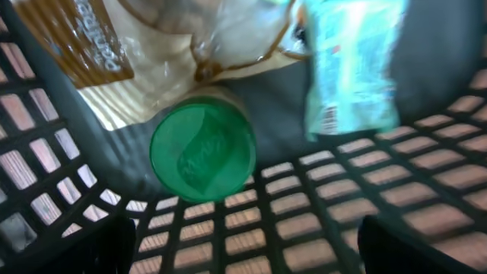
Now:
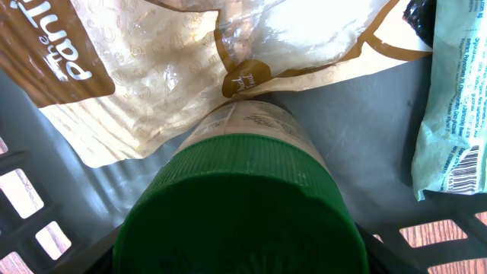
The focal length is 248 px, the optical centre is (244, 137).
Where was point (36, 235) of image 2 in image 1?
[78, 170]
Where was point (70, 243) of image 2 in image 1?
[96, 179]
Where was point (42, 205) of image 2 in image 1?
[79, 153]
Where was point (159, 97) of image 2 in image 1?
[159, 81]
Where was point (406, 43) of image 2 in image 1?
[296, 50]
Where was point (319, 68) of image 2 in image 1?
[249, 65]
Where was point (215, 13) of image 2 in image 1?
[191, 35]
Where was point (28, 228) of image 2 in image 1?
[73, 166]
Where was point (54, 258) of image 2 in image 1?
[88, 186]
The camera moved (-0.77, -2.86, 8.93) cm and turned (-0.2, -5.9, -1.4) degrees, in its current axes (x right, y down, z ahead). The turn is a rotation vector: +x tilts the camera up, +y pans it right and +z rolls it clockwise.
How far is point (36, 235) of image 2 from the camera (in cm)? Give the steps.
Same point in image 1: (78, 170)
Lens distortion: small
With the camera's turn undone = (78, 170) rotated by (0.2, 5.9, 1.4) degrees = (112, 164)
Parallax in x = 112 - 36 = 76 px
Pixels from centre = 112 - 244 = -132 px
Depth = (focal length × move right - pixels from centre × move ahead) / parallax = (248 × (-0.77) - (-132) × 8.93) / 76 = (-190.96 - (-1178.76)) / 76 = 987.8 / 76 = 13.0 cm
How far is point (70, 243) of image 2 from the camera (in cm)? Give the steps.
Same point in image 1: (96, 179)
Lens distortion: small
With the camera's turn undone = (96, 179) rotated by (0.2, 5.9, 1.4) degrees = (128, 173)
Parallax in y = 173 - 243 = -70 px
Pixels from centre = 173 - 137 = 36 px
Depth = (focal length × move down - pixels from centre × move ahead) / parallax = (248 × (-2.86) - 36 × 8.93) / (-70) = (-709.28 - 321.48) / (-70) = -1030.76 / (-70) = 14.7 cm
